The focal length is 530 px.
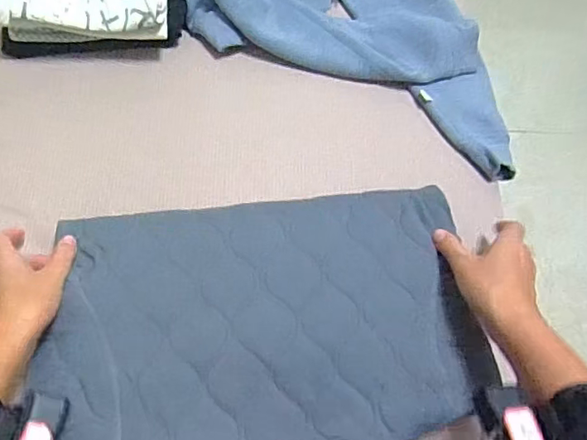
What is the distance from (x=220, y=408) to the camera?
45.4 centimetres

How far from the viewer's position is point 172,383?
455 millimetres

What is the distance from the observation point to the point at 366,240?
0.53m

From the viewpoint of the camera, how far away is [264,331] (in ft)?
1.57

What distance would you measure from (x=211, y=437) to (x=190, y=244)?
17.2 cm

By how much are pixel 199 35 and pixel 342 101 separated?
197 millimetres

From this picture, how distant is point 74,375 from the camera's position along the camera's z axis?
441mm

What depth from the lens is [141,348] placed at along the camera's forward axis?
0.46 m

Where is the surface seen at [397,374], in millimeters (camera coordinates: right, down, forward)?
(91, 135, 485)

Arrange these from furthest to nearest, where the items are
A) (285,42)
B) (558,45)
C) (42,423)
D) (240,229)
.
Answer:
(558,45), (285,42), (240,229), (42,423)

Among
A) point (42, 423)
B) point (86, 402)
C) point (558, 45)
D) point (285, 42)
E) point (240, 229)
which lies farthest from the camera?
point (558, 45)

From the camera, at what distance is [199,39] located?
2.134 ft

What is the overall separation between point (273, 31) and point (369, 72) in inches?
5.01

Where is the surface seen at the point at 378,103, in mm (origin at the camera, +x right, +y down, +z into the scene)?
(103, -143, 656)

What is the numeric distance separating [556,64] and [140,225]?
1670mm

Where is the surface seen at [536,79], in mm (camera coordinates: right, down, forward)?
(780, -454, 1774)

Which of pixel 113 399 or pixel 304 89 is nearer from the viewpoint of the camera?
pixel 113 399

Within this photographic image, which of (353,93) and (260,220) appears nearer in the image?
(260,220)

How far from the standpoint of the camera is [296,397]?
0.47 metres

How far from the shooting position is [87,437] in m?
0.43

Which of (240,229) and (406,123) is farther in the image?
(406,123)

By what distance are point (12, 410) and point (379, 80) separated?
0.51 meters
